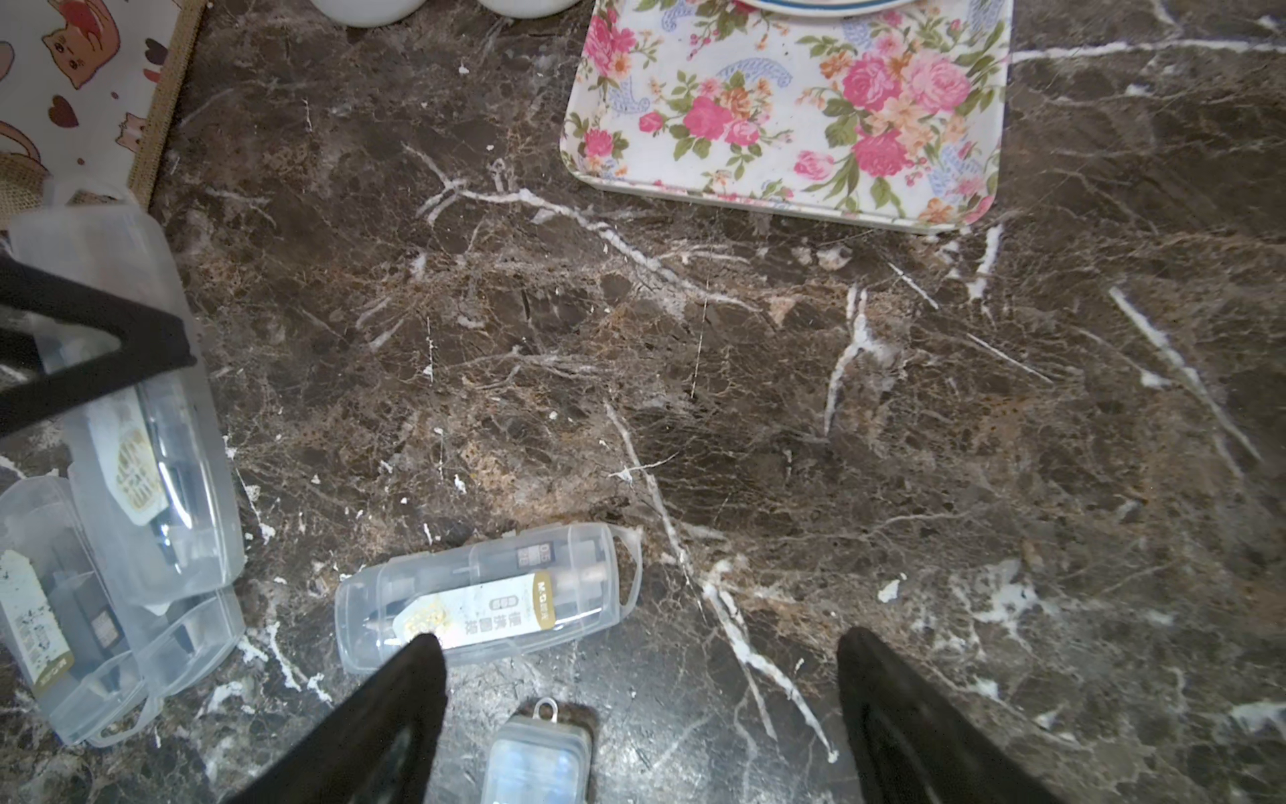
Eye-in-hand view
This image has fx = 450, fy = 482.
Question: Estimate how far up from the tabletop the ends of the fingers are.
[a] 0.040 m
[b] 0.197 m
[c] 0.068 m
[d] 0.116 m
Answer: d

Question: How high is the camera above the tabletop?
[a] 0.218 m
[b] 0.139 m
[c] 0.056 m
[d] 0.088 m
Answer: a

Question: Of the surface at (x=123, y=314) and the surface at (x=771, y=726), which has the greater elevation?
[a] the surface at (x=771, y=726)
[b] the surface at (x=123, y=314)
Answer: b

